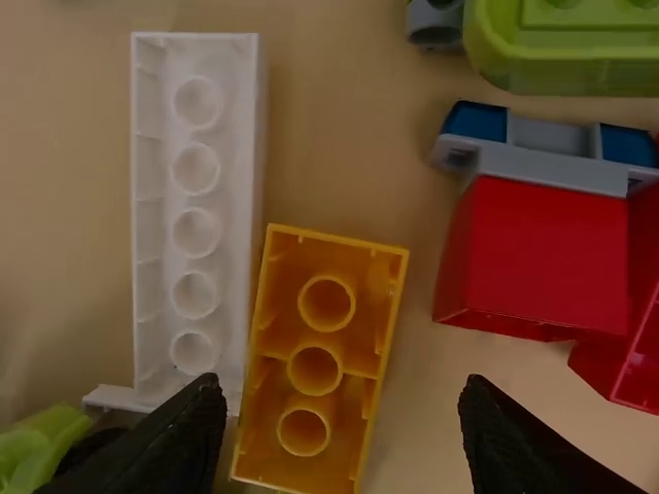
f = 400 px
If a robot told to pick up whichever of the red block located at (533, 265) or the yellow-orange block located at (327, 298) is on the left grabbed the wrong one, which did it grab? the red block
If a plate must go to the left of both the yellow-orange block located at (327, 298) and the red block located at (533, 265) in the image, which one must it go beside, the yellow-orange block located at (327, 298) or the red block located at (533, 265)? the yellow-orange block
